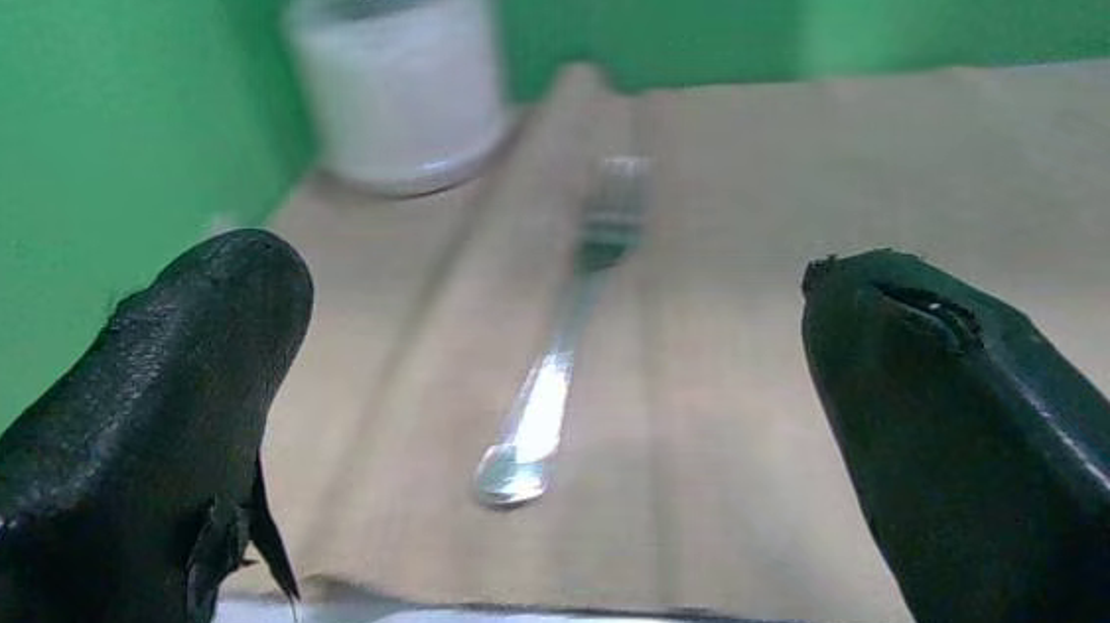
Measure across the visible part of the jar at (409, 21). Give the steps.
Real size ≈ 10.1 cm
Edge pixels: (288, 42), (493, 8)
Apparent size = √((493 − 288)² + (42 − 8)²) = 208 px
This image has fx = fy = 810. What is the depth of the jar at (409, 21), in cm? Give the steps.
Depth = focal length × real size / apparent size = 810 × 10.1 / 208 = 39.3 cm
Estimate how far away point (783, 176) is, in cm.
38.2
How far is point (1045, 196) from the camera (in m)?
0.343
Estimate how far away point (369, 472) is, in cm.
27.2
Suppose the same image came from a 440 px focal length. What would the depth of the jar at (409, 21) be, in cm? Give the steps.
Depth = focal length × real size / apparent size = 440 × 10.1 / 208 = 21.4 cm
